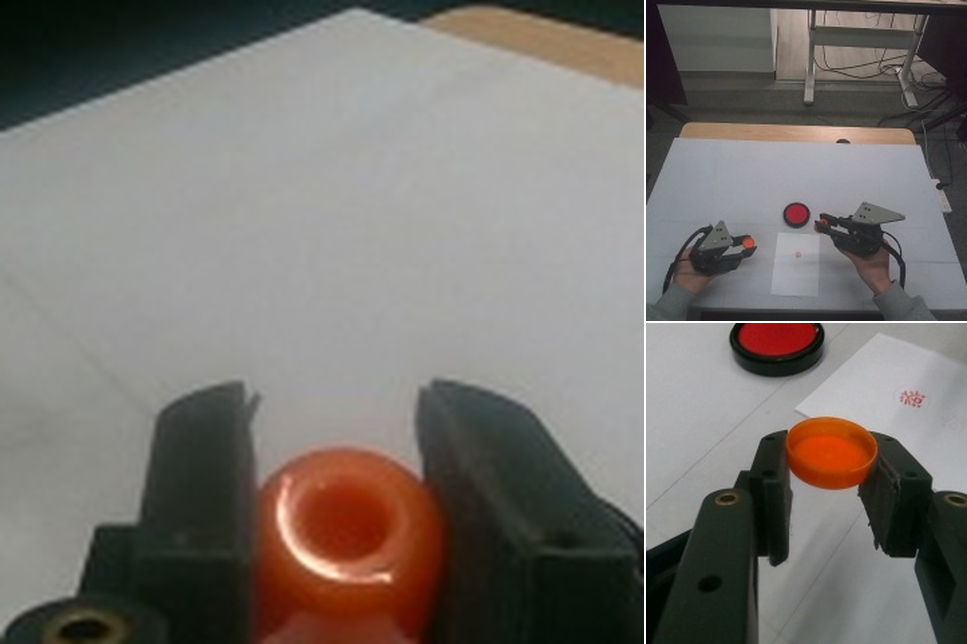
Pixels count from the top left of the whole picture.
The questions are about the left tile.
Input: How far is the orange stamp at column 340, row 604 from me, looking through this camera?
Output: Roughly 8.7 cm.
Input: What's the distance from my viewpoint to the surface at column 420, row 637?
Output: 9.3 cm or so.
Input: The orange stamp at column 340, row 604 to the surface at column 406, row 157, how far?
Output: About 38.7 cm, straight-line.
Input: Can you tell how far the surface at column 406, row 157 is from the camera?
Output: 46.1 cm from the camera.
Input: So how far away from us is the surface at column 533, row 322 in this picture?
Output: It's roughly 34.4 cm from the lens.
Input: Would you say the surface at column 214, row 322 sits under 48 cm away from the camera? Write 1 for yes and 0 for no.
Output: 1
